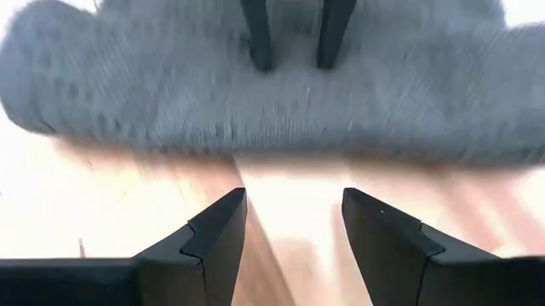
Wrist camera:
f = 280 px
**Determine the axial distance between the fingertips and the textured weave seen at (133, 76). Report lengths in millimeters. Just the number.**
54

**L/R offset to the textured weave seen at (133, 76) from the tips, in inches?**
3.3 to the left

